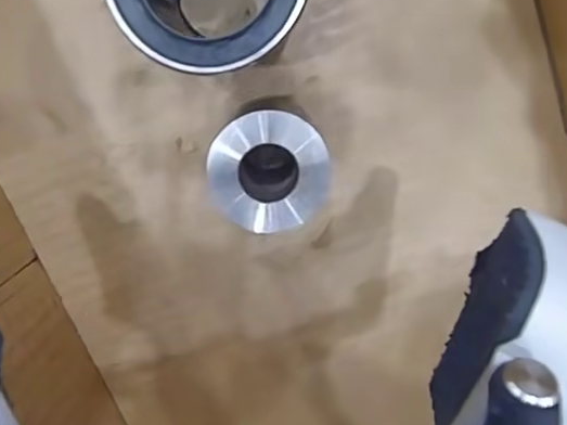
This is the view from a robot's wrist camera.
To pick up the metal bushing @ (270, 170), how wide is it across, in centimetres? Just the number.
3.6

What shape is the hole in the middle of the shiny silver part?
The hole is round.

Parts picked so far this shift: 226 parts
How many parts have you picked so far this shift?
226 parts

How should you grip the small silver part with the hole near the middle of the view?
I should close my fingers evenly on opposite sides of its outer rim, keeping it level as I lift.

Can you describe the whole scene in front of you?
I'm looking down at a tan, stained surface with a shiny silver ring-shaped part near the middle. Another round part with a dark ring and a bright metal rim is partly cut off at the top. Part of a gripper with dark, rough-edged padding shows at the lower right.

